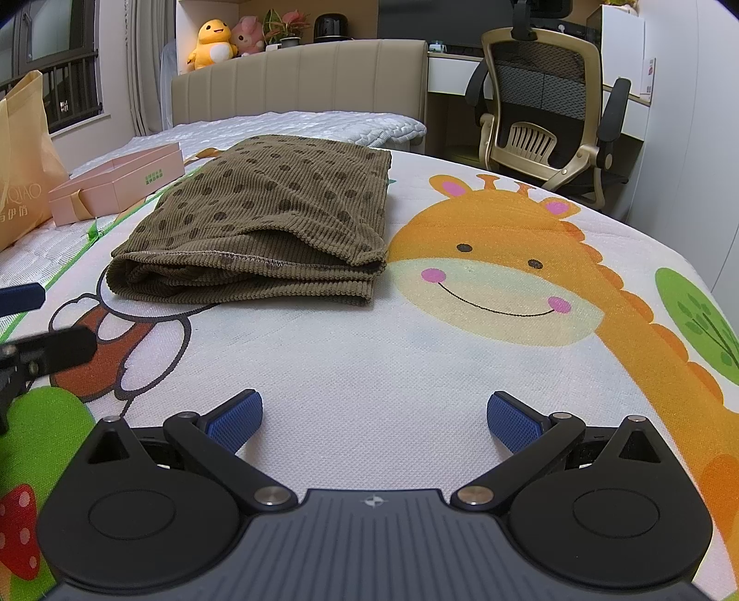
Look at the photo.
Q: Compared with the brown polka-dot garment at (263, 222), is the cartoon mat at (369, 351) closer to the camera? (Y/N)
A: Y.
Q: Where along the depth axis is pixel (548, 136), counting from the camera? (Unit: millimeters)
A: Approx. 916mm.
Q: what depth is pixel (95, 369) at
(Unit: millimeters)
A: Approx. 165mm.
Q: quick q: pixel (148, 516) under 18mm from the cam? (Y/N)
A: N.
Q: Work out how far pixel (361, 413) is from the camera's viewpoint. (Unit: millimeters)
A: Approx. 155mm.
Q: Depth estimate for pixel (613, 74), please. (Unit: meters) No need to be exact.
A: Approx. 0.91m.
